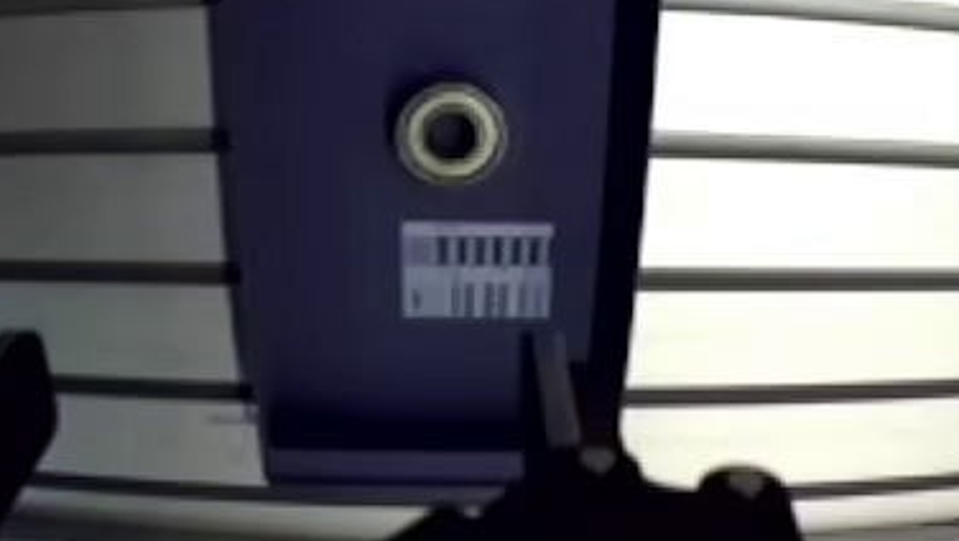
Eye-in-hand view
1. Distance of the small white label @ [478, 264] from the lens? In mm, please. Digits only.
330
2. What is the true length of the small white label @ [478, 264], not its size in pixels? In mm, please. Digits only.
49
